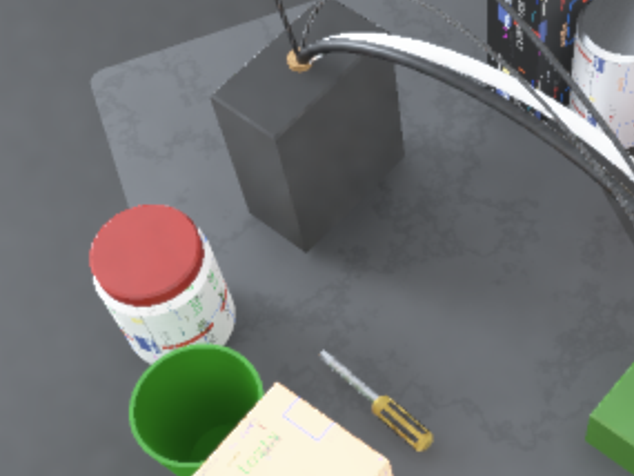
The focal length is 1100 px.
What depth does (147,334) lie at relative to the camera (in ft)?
2.599

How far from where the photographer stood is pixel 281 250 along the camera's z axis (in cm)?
88.8

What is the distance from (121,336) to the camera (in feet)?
2.836

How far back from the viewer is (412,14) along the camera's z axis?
100.7 centimetres

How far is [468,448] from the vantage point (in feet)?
2.535

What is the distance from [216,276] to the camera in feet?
2.625

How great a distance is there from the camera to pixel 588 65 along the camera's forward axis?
2.732 ft

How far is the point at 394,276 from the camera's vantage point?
2.821 ft

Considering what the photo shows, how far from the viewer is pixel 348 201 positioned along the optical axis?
0.887 m
